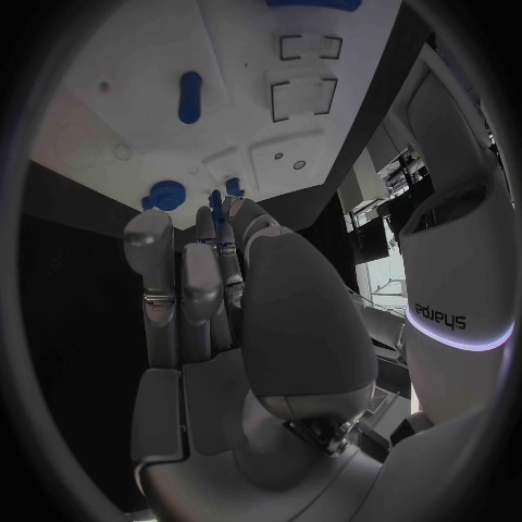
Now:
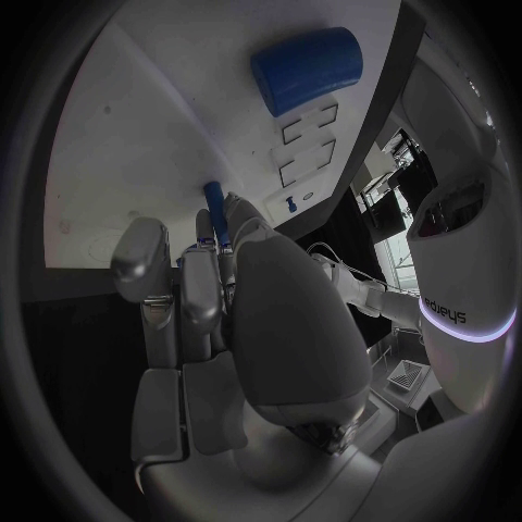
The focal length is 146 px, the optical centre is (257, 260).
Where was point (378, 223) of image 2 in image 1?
[363, 245]
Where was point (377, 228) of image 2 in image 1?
[361, 250]
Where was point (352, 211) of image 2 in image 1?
[339, 227]
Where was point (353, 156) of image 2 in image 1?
[353, 136]
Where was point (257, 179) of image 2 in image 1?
[245, 109]
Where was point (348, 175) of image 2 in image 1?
[344, 163]
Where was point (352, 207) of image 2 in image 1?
[339, 223]
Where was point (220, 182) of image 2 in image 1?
[203, 80]
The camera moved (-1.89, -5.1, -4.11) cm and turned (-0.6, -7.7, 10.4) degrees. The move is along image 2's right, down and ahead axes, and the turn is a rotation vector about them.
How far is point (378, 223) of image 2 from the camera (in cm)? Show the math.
Same point in image 1: (363, 245)
Lens distortion: too large to triangulate
Depth by eye ≈ 120.1 cm
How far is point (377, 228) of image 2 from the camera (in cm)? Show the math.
Same point in image 1: (361, 250)
Lens distortion: too large to triangulate
Depth by eye ≈ 122.3 cm
